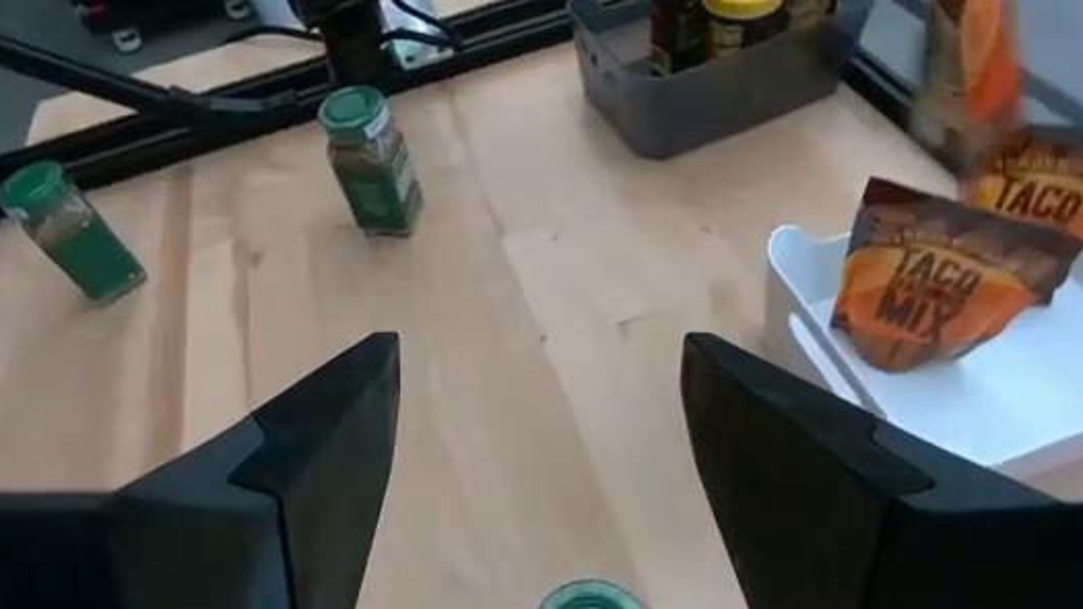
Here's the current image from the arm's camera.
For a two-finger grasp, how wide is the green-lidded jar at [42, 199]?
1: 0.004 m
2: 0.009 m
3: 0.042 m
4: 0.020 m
3

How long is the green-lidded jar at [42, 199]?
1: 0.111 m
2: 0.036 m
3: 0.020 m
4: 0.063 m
1

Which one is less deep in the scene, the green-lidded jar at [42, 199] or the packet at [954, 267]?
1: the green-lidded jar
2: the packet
2

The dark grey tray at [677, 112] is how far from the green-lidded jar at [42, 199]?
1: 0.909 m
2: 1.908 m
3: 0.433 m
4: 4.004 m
3

